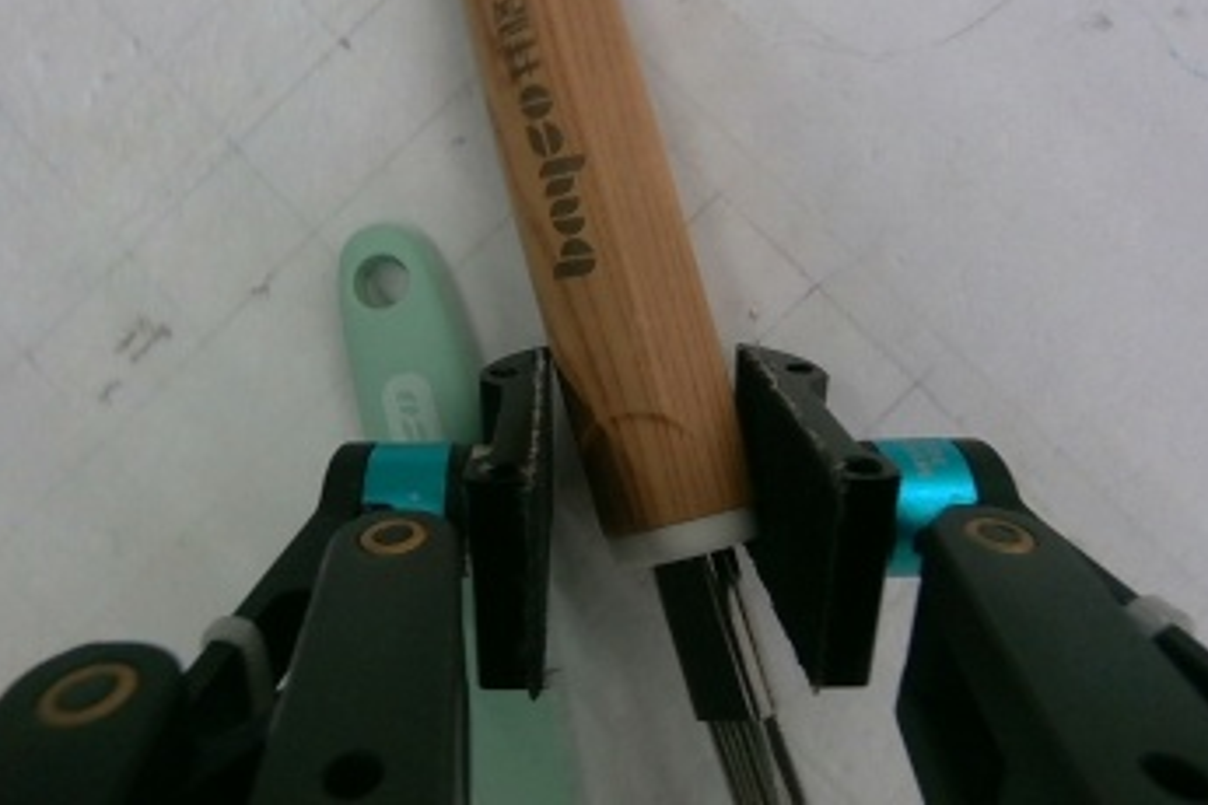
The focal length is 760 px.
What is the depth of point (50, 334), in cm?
11.9
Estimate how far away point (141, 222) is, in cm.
11.8
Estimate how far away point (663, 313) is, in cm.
9.1
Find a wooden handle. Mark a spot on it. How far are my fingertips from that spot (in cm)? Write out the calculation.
Where the fingertips would meet: pixel (628, 427), depth ≈ 11.2 cm
Wooden handle: pixel (611, 260), depth ≈ 9.7 cm
Ahead = object depth - fingertip depth = 9.7 - 11.2 = -1.5 cm
Right of the fingertips ≈ -0.3 cm
Down from the fingertips ≈ -2.2 cm
Total distance = √(ahead² + right² + down²) = √((-1.5)² + (-0.3)² + (-2.2)²) = 2.7 cm
